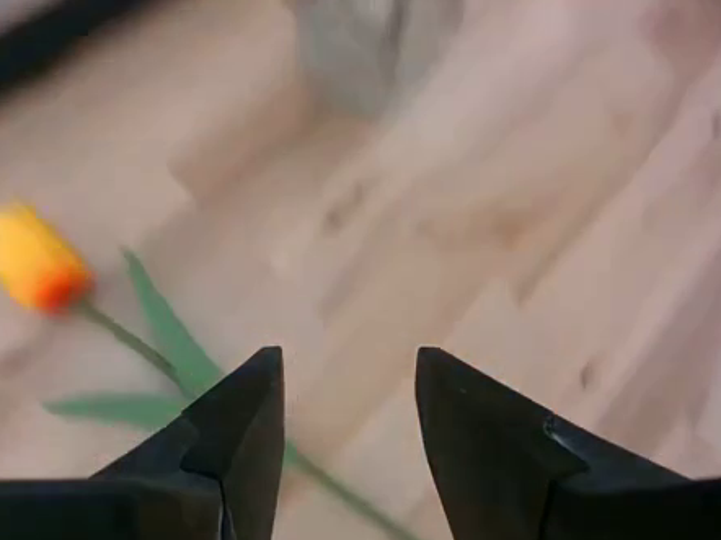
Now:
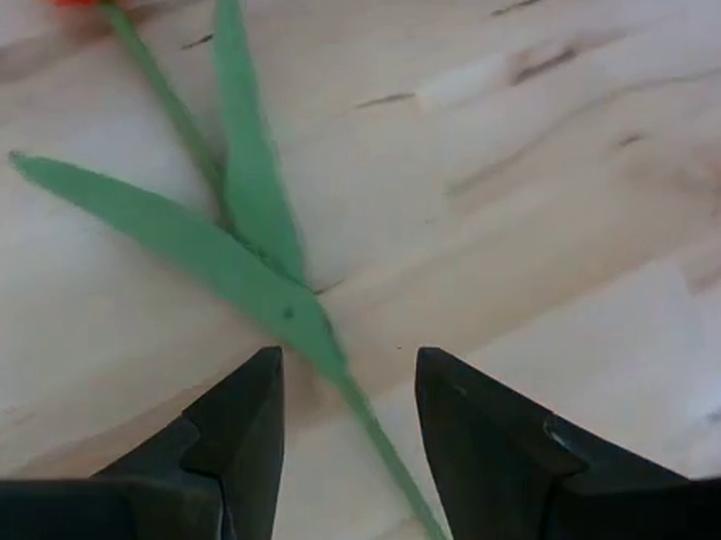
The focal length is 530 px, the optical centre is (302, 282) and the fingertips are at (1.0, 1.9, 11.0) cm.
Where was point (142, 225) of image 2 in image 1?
[133, 414]
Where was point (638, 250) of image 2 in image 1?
[467, 291]
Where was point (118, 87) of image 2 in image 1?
[94, 339]
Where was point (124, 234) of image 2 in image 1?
[120, 421]
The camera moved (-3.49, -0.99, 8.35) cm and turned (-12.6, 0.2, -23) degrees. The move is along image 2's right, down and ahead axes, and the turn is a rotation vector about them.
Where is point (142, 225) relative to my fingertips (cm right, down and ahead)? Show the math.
Same point in image 1: (133, 414)
Lens distortion: small
Without the rotation = (133, 414) rotated by (12.6, -0.2, 23) degrees = (119, 223)
Parallax in x = 119 - 142 = -23 px
Pixels from centre = 119 - 302 = -183 px
Depth = (focal length * move right - pixels from centre * move ahead) / parallax = (530 * (-3.49) - (-183) * 8.35) / (-23) = (-1849.7 - (-1528.05)) / (-23) = -321.65 / (-23) = 14.0 cm
Right of the camera = (x - centre x) * depth / focal length = (142 - 302) * 14.0 / 530 = -4.2 cm
Down from the camera = (y - centre y) * depth / focal length = (225 - 282) * 14.0 / 530 = -1.5 cm
Offset = (right, down, depth) - fingertips = (-4.2, -1.5, 14.0) - (1.0, 1.9, 11.0) = (-5.2, -3.4, 3.0) cm
Is that point where the fingertips would close? no
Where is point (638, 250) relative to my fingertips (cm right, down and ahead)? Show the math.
Same point in image 1: (467, 291)
Lens distortion: small
Without the rotation = (467, 291) rotated by (12.6, -0.2, 23) degrees = (473, 241)
Parallax in x = 473 - 638 = -165 px
Pixels from centre = 473 - 302 = 171 px
Depth = (focal length * move right - pixels from centre * move ahead) / parallax = (530 * (-3.49) - 171 * 8.35) / (-165) = (-1849.7 - 1427.85) / (-165) = -3277.55 / (-165) = 19.9 cm
Right of the camera ≈ 12.8 cm
Down from the camera ≈ -1.2 cm
Offset = (right, down, depth) - fingertips = (12.8, -1.2, 19.9) - (1.0, 1.9, 11.0) = (11.8, -3.1, 8.9) cm
Is that point where the fingertips would close? no
